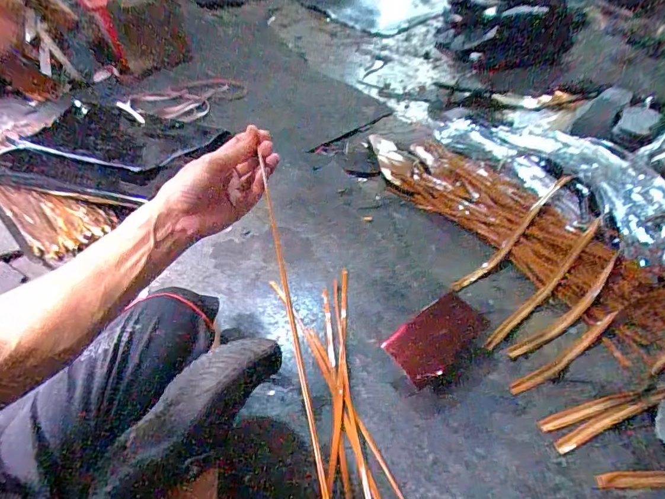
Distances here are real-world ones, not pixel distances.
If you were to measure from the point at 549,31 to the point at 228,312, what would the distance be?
1.281 m

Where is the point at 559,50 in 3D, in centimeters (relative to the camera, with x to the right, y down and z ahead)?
(68.4, -60.0, 119.7)

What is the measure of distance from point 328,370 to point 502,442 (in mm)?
250

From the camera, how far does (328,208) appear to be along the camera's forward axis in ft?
2.860

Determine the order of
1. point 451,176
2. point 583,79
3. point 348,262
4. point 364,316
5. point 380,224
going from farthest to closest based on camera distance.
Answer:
point 583,79 > point 451,176 > point 380,224 > point 348,262 > point 364,316

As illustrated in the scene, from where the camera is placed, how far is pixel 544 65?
119.7 cm

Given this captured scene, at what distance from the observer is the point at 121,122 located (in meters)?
1.159

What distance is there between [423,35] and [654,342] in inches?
52.53

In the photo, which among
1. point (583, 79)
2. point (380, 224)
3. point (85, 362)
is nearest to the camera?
point (85, 362)

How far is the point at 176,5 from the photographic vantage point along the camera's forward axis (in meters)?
1.073

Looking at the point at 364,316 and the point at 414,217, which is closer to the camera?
the point at 364,316

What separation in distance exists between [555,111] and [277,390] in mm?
1181

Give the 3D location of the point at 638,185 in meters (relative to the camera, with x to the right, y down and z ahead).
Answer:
(0.633, -0.132, 0.822)

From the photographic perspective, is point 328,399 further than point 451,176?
No

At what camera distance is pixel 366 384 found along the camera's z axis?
581 millimetres

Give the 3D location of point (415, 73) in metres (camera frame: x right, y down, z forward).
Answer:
(0.289, -0.616, 1.386)

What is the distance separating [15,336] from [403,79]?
1270mm

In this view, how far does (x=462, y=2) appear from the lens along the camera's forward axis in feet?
4.860

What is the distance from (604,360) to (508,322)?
0.155 meters

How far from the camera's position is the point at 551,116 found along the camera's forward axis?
1183 millimetres

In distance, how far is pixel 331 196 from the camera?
89.3 centimetres

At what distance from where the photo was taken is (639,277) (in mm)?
724

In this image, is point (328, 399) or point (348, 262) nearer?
point (328, 399)
